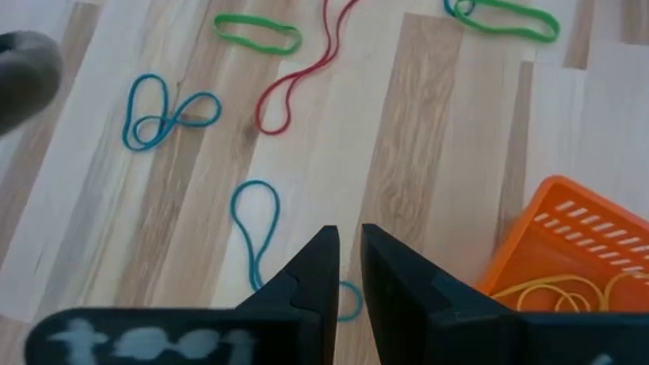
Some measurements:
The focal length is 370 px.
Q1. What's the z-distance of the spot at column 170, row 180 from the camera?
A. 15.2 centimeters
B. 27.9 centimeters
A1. B. 27.9 centimeters

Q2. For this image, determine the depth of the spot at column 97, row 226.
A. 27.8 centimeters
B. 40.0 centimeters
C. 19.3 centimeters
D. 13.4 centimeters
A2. A. 27.8 centimeters

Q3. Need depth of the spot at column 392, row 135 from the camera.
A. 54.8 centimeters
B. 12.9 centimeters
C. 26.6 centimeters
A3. C. 26.6 centimeters

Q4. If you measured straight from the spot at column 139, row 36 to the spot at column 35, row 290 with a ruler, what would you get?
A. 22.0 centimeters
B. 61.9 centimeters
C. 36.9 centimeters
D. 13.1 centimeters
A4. A. 22.0 centimeters

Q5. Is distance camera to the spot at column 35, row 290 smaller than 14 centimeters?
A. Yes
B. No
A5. B. No

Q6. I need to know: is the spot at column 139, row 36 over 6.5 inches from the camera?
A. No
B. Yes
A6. B. Yes

